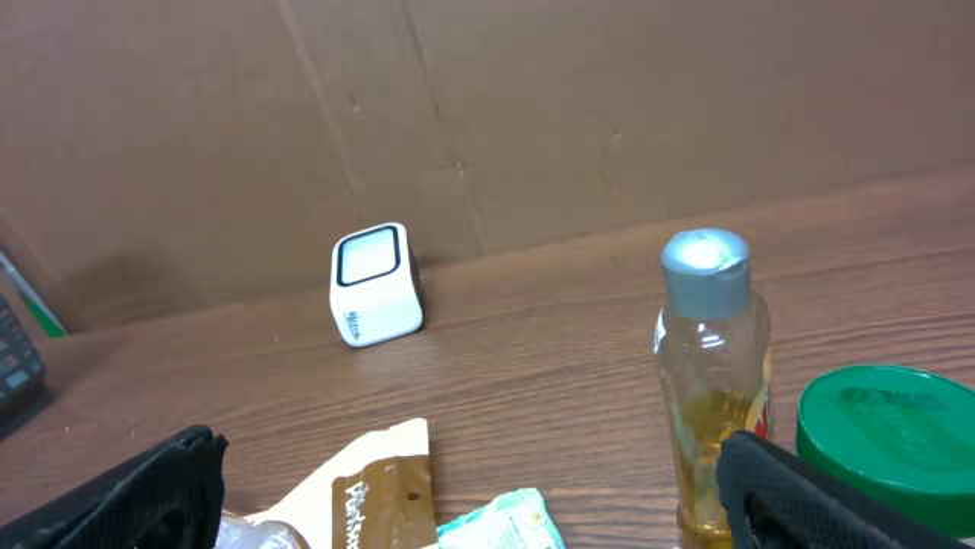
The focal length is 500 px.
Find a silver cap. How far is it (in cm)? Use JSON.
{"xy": [706, 261], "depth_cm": 17.8}
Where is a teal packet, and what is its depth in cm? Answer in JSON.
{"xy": [509, 525], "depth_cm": 26.0}
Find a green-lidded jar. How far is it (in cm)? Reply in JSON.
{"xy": [885, 433], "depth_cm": 18.6}
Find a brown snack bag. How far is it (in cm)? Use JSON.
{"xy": [360, 505], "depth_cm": 28.7}
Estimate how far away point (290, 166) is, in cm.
65.2
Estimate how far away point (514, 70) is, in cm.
54.3
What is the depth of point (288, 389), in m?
0.49
